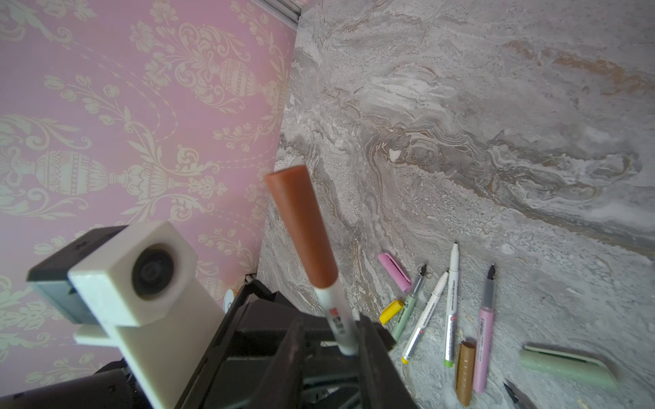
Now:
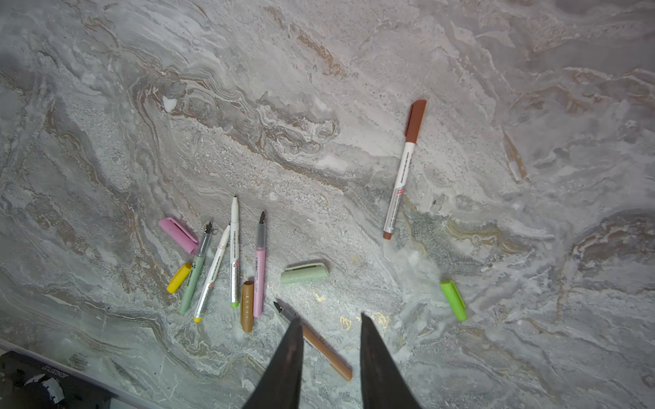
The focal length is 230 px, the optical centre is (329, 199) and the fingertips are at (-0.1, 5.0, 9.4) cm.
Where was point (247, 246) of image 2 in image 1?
[466, 300]
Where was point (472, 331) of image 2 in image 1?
out of view
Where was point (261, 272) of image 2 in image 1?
[487, 338]
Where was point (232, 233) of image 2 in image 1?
[450, 282]
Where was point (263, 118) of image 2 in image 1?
[496, 159]
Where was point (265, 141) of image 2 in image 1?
[498, 185]
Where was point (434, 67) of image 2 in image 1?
out of view
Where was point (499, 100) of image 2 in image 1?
out of view
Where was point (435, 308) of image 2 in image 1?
out of view
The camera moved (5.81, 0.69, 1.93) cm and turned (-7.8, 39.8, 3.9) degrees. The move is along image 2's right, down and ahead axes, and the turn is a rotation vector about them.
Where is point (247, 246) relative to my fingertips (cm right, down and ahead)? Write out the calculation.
In image 1: (466, 300)
Lens distortion: small
Corrected for the turn = (466, 300) rotated by (7.8, -39.8, -3.9) degrees = (295, 250)
Parallax in x = 295 - 247 = 48 px
Pixels from centre = 295 - 329 = -34 px
Depth = (focal length × move right - pixels from centre × move ahead) / parallax = (230 × 5.81 - (-34) × 1.93) / 48 = (1336.3 - (-65.62)) / 48 = 1401.92 / 48 = 29.2 cm
Right of the camera ≈ -10.5 cm
Down from the camera ≈ 5.6 cm
Offset = (right, down, depth) - fingertips = (-10.5, 5.6, 29.2) - (-0.1, 5.0, 9.4) = (-10.4, 0.6, 19.8) cm
Between the fingers? no
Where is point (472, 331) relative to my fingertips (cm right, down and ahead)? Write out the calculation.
In image 1: out of view, so can't triangulate
Estimated depth ≈ 25.1 cm
Right of the camera ≈ 15.7 cm
Down from the camera ≈ 13.6 cm
Offset = (right, down, depth) - fingertips = (15.7, 13.6, 25.1) - (-0.1, 5.0, 9.4) = (15.8, 8.6, 15.7) cm
Between the fingers? no
